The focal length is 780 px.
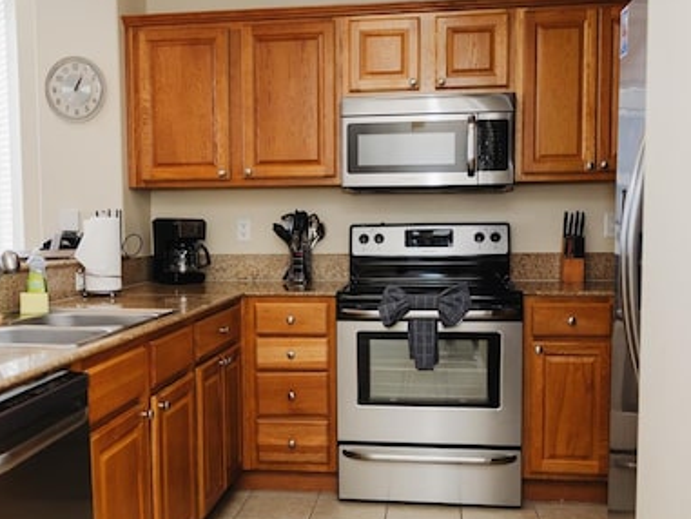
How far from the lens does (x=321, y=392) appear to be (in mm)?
3309

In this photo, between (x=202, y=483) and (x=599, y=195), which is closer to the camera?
(x=202, y=483)

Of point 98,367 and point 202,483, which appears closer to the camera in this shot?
point 98,367

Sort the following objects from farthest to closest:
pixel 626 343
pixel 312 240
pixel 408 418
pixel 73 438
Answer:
pixel 312 240
pixel 408 418
pixel 626 343
pixel 73 438

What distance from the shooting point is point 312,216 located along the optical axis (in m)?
3.84

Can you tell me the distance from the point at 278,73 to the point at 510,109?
1.04 meters

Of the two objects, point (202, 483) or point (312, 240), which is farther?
point (312, 240)

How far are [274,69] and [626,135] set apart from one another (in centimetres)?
183

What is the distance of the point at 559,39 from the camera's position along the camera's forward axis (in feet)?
11.2

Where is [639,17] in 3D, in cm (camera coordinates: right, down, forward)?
(74, -61, 205)

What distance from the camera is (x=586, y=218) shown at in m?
3.73

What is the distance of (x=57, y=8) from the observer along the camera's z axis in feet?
11.8

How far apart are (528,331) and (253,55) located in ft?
5.66

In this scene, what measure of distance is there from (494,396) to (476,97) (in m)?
1.27

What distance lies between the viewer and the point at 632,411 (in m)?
2.13

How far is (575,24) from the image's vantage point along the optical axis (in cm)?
341

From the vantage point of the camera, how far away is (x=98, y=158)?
3606 mm

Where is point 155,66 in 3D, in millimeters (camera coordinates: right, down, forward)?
(-886, -895, 3605)

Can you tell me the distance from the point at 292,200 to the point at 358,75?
719mm

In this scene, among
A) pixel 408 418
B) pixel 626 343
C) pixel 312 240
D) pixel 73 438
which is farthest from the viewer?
pixel 312 240

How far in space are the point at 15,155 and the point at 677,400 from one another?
3956 mm

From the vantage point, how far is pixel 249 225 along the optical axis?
12.8 ft

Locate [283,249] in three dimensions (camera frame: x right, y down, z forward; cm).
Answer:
(-31, -5, 390)
